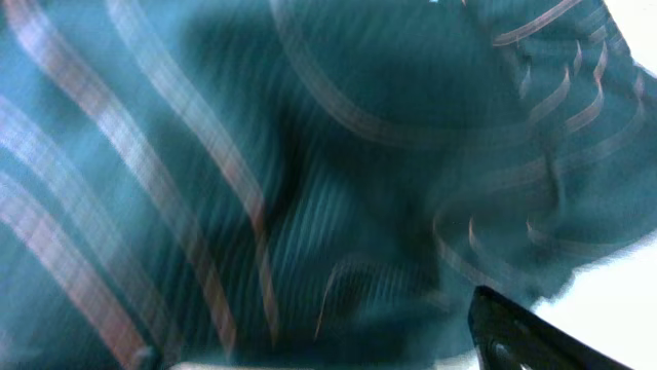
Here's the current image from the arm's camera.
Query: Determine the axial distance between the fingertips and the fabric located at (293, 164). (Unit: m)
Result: 0.028 m
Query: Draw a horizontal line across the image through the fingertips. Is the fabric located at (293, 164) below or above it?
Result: above
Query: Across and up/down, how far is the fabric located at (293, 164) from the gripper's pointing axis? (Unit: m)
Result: left: 0.011 m, then up: 0.031 m
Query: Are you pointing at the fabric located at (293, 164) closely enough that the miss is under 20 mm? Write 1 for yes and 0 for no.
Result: 0
